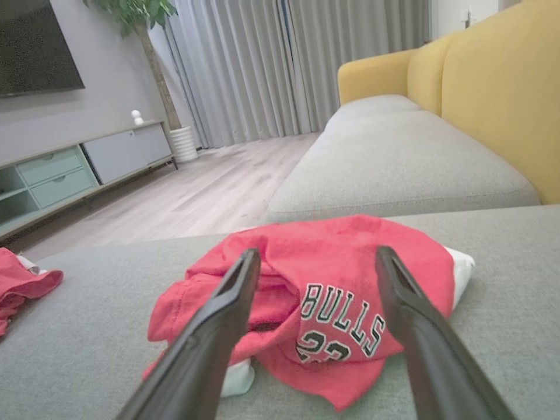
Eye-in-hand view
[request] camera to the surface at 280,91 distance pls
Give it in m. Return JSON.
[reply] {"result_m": 3.57}
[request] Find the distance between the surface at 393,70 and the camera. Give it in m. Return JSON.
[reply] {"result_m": 2.37}
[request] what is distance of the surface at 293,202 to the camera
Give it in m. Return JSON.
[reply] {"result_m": 0.62}
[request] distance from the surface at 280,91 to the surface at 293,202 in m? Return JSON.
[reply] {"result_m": 3.26}
